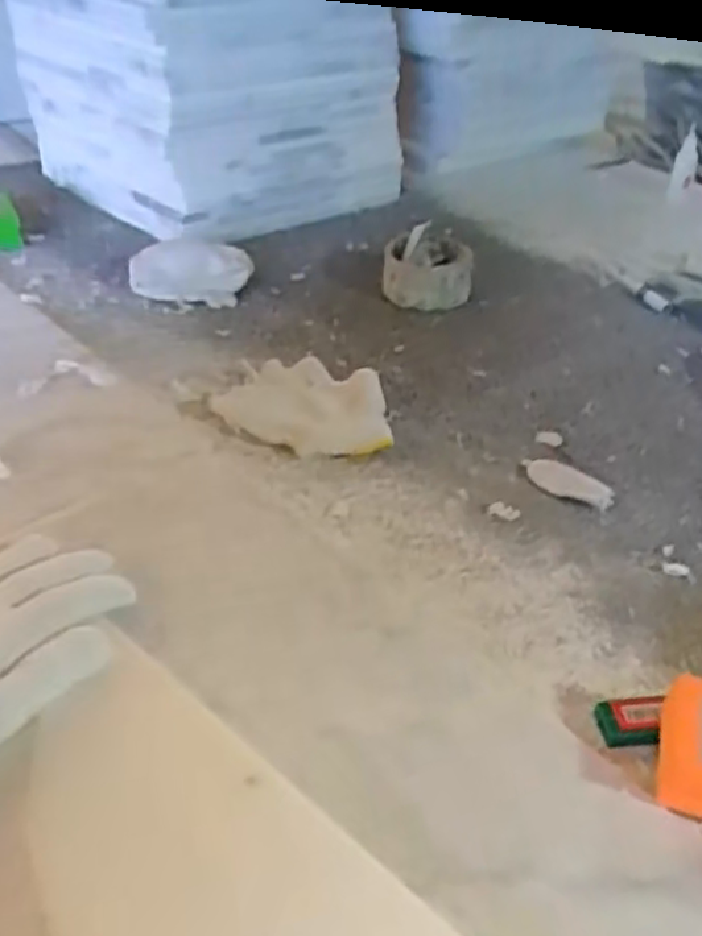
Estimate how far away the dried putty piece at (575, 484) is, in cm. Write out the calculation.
Endpoints: (525, 468), (613, 498)
Physical size ≈ 6.5 cm
Size in pixels = √((613 − 525)² + (498 − 468)²) = 93 px
Focal length ≈ 900 px
Depth = focal length × physical size ÷ size in pixels = 900 × 6.5 ÷ 93 = 62.9 cm
